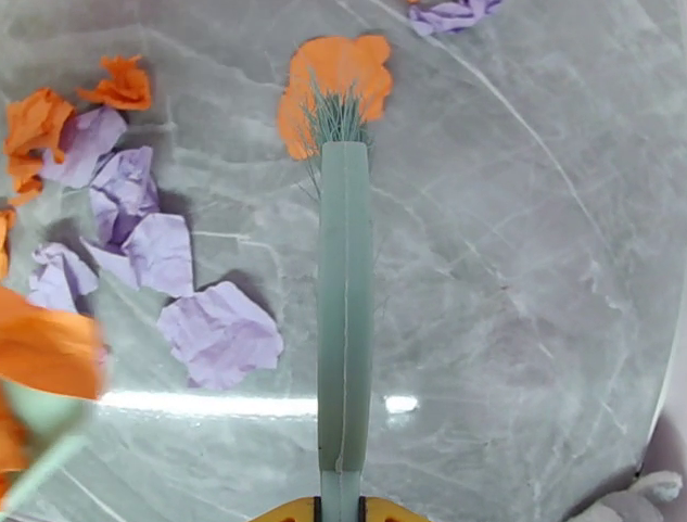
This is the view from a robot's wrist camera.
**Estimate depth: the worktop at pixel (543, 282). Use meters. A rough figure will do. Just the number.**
0.33

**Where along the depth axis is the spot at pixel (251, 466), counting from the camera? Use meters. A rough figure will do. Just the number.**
0.34

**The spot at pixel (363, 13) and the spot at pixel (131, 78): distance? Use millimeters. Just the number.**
168

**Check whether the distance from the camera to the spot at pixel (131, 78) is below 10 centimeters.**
no

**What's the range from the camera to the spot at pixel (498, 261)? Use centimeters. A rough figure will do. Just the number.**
32

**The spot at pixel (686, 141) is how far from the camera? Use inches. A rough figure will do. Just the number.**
12

